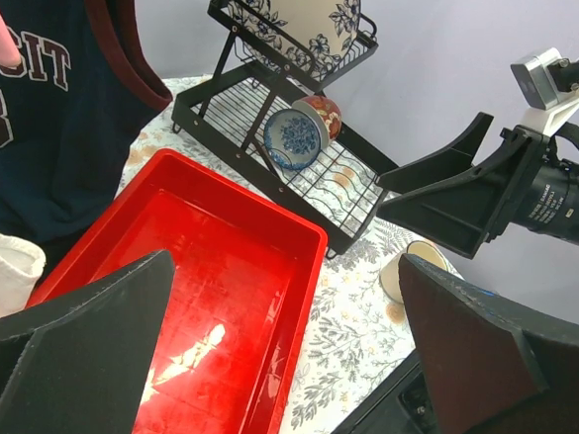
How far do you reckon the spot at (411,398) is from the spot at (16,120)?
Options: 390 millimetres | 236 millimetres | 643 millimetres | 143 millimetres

643 millimetres

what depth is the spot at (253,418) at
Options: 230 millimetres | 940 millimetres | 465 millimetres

465 millimetres

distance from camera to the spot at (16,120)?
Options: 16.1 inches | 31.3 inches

16.1 inches

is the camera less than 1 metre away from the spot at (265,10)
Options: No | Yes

Yes

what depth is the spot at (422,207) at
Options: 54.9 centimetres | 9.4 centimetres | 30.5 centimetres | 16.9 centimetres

30.5 centimetres

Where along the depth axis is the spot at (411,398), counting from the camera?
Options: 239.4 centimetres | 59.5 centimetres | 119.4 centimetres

59.5 centimetres

